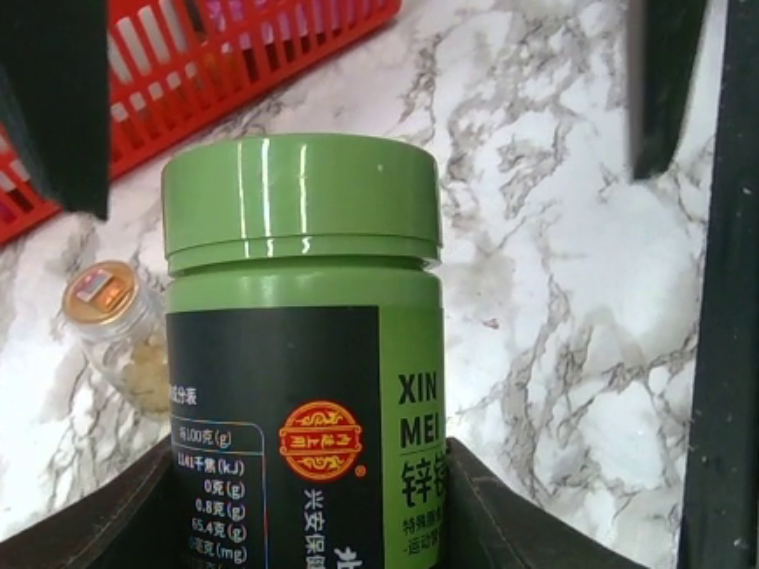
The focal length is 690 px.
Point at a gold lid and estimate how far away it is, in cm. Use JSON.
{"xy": [100, 295], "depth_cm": 32.4}
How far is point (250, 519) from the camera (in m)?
0.102
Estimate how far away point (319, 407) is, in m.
0.101
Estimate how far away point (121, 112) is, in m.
0.468
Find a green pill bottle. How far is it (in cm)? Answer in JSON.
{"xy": [301, 238], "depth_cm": 10.1}
